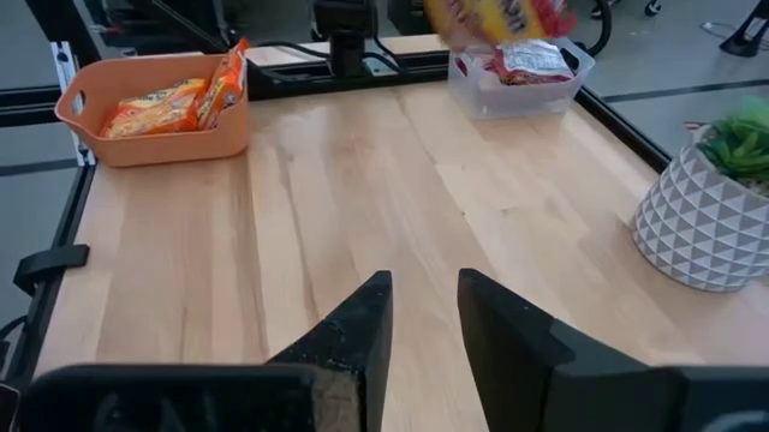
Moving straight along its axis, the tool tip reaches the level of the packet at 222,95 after 14.2in.
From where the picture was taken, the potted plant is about 14.1in away.
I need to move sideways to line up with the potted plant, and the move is 11.1in to the right.
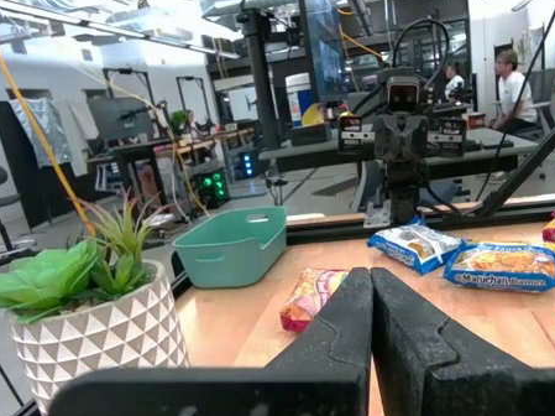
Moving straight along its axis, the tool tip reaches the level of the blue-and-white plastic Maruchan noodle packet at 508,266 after 13.3in.
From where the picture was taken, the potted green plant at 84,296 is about 13.0in away.
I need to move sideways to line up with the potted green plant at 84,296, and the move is 8.6in to the left.
